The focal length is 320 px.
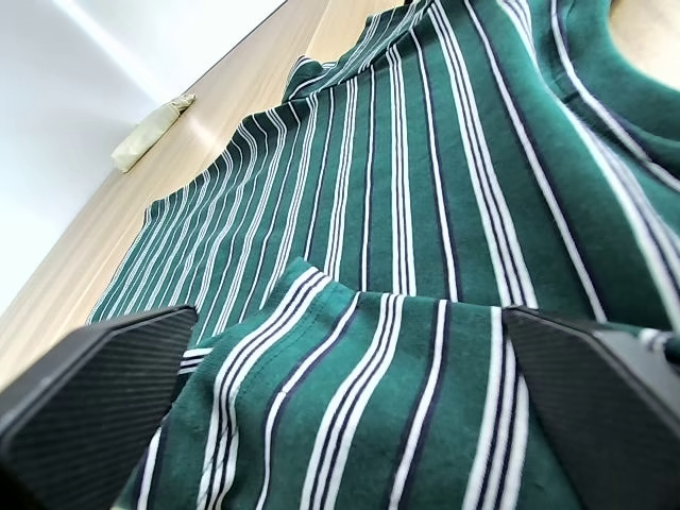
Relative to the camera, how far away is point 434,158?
159 mm

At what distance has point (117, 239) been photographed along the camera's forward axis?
438 millimetres

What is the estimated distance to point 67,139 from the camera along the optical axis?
70.4 centimetres

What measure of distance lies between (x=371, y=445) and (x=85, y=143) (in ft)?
3.155

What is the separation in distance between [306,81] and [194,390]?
31.7 centimetres

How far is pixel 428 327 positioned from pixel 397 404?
0.024 m

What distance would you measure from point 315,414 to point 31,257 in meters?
0.836

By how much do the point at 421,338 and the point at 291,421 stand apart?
0.043m

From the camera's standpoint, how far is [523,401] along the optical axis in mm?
76

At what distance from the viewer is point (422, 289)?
0.125 meters

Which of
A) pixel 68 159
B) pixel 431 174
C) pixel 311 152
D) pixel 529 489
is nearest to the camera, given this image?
pixel 529 489

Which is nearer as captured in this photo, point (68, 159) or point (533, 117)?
point (533, 117)

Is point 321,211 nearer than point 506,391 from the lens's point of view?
No

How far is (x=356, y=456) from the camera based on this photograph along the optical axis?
79 millimetres

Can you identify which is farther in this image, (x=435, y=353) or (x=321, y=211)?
(x=321, y=211)

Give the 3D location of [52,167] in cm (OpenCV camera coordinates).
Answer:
(-62.4, -24.4, 68.1)

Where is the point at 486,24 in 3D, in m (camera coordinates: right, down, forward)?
(0.081, -0.149, 0.186)

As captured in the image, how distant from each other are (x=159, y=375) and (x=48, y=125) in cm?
90.8

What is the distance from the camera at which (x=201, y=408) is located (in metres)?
0.102

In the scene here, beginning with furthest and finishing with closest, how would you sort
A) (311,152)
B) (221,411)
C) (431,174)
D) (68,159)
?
(68,159) > (311,152) > (431,174) > (221,411)

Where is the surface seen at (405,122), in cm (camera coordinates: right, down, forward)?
(3.5, -9.4, 19.0)

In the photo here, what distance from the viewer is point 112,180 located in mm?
704

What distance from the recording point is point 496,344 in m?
0.085
